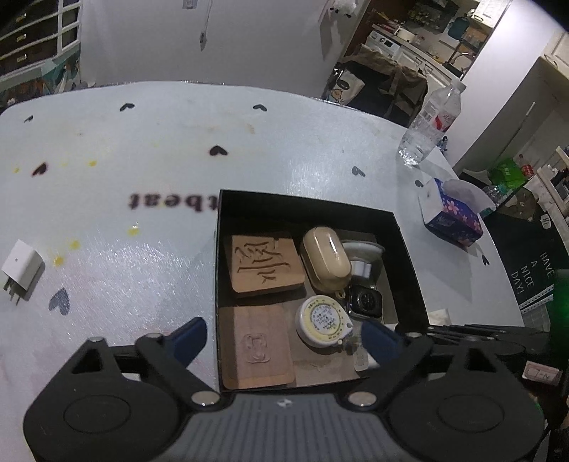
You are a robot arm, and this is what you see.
- distance from camera to the point at column 314, row 373: 9 inches
- distance from camera to the point at column 221, row 295: 10 inches
- distance from camera to the point at column 376, row 300: 11 inches
